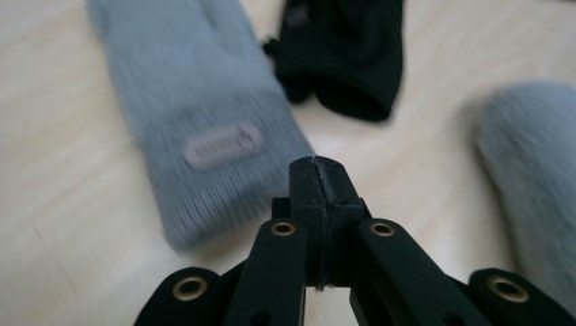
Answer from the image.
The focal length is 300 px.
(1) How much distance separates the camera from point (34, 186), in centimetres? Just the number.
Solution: 16.4
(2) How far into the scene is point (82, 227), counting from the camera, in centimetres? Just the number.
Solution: 15.5
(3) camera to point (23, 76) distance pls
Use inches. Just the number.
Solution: 7.7
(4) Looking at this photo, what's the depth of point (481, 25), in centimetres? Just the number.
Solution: 24.7
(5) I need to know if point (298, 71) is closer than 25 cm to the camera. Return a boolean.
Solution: True
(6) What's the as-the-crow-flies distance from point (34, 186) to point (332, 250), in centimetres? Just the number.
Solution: 17.5
